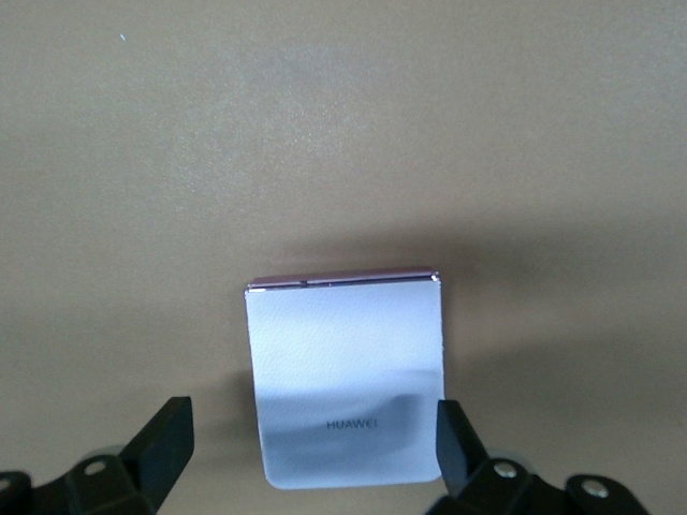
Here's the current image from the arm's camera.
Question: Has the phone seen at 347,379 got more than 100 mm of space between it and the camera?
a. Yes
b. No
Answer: a

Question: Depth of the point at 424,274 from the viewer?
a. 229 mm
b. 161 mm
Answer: b

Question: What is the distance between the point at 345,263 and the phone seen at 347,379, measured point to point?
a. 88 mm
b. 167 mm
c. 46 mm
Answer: c

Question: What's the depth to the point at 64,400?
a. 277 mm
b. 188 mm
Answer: b

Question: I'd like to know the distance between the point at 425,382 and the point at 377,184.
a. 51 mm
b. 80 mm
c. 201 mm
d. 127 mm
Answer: b

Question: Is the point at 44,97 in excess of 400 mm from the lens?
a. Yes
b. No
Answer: b

